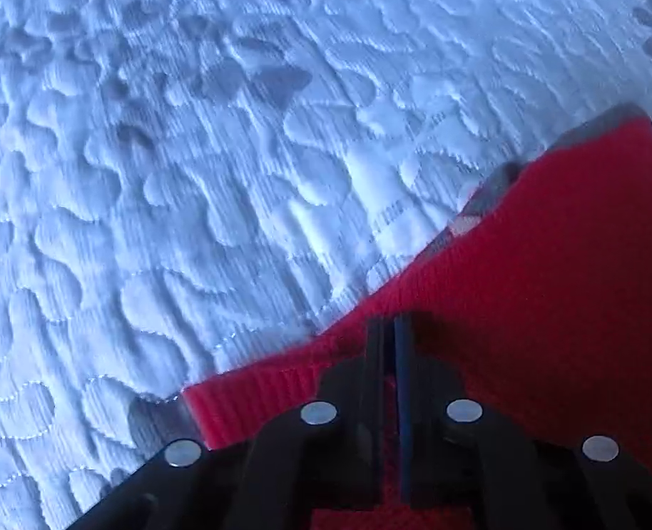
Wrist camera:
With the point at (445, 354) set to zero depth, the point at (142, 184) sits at 1.0 inches.
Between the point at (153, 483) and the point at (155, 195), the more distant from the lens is the point at (155, 195).
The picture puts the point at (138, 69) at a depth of 6.4 inches.
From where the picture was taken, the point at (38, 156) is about 5.9 inches away.
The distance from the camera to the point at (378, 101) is 6.3 inches.
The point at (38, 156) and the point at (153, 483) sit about 5.8 inches from each other.
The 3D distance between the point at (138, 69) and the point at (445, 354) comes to 6.5 inches.
